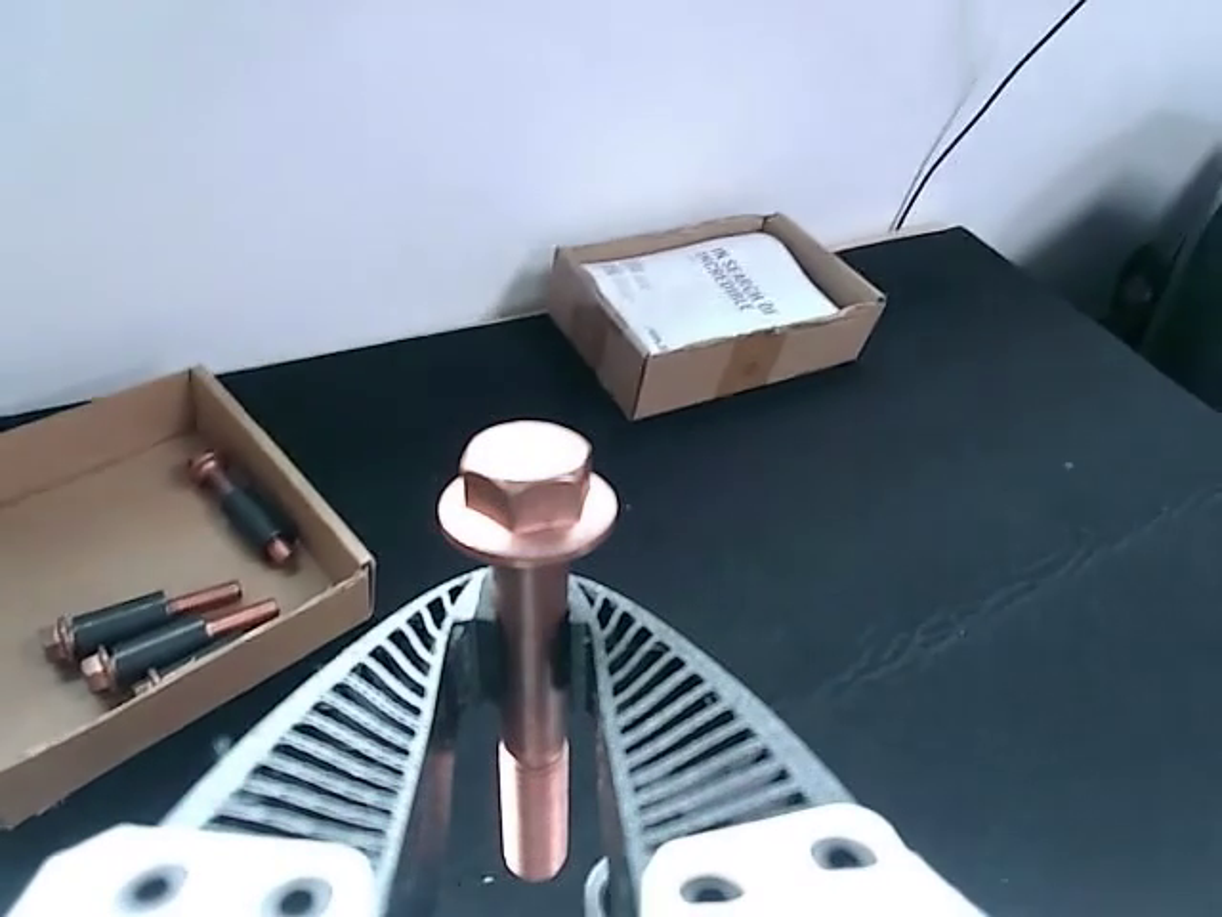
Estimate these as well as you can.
Question: How much length does the cardboard box at (652, 383) have in metres?
Answer: That's around 0.197 m.

Question: The cardboard box at (652, 383) from the copper-coloured hex-flange bolt at (249, 516), distance in metres?
Answer: I'd say 0.221 m.

Question: Which has the larger depth value, the cardboard box at (652, 383) or the copper-coloured hex-flange bolt at (249, 516)?
Answer: The farther one is the cardboard box.

